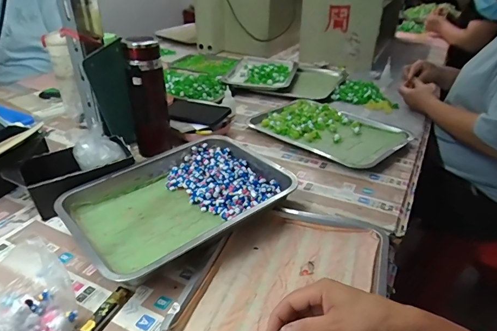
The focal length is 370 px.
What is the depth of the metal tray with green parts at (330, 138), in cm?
87.1
